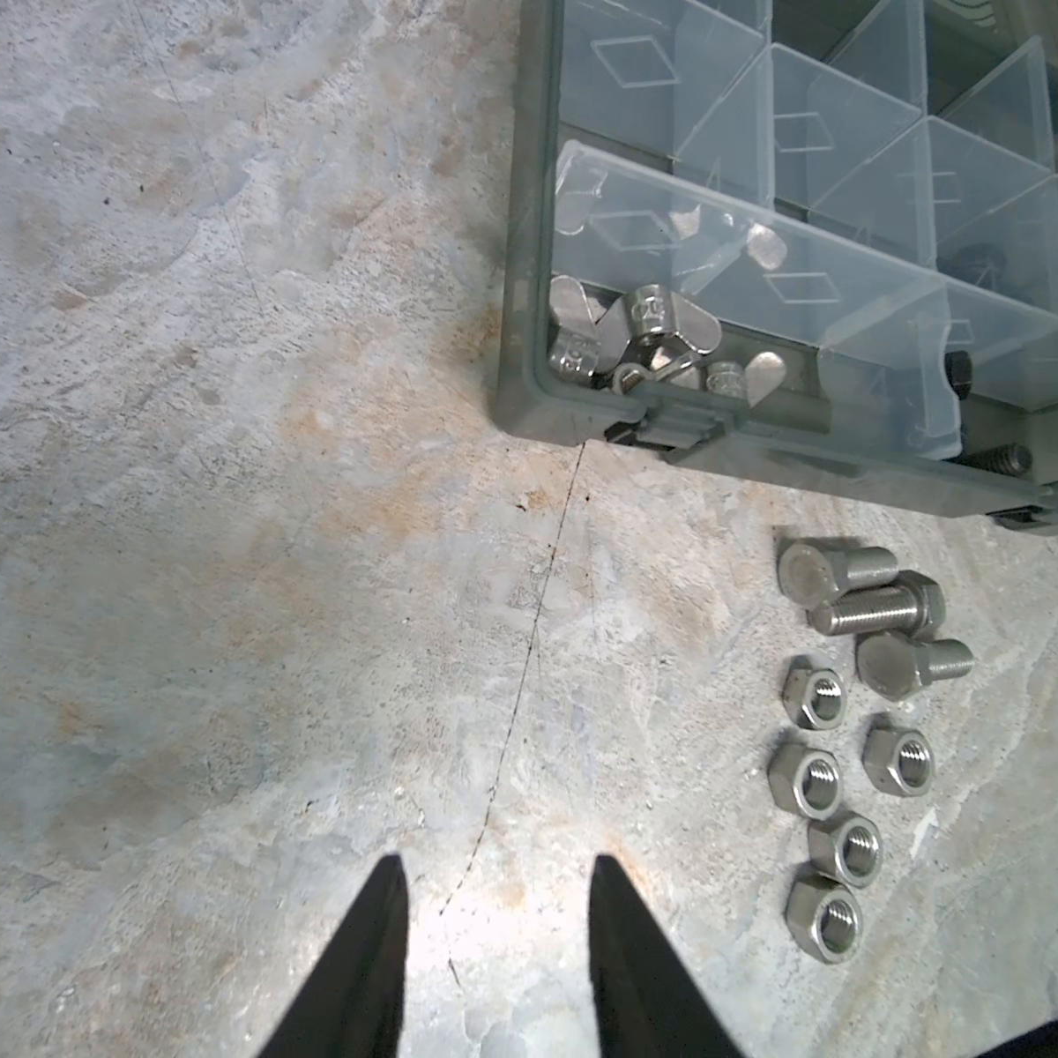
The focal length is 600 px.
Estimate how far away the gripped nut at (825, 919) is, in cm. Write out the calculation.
Physical span ≈ 2.8 cm
Edges: (786, 906), (861, 932)
Span in the image = √((861 − 786)² + (932 − 906)²) = 79 px
Distance = focal length × physical span / span in the image = 600 × 2.8 / 79 = 21.3 cm
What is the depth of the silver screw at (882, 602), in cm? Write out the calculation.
Physical span ≈ 4.9 cm
Edges: (824, 604), (943, 601)
Span in the image = √((943 − 824)² + (604 − 601)²) = 119 px
Distance = focal length × physical span / span in the image = 600 × 4.9 / 119 = 24.7 cm
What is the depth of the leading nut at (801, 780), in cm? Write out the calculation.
Physical span ≈ 2.9 cm
Edges: (768, 771), (841, 791)
Span in the image = √((841 − 768)² + (791 − 771)²) = 76 px
Distance = focal length × physical span / span in the image = 600 × 2.9 / 76 = 22.9 cm
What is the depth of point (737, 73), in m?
0.210
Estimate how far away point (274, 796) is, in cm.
17.5
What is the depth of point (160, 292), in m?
0.184
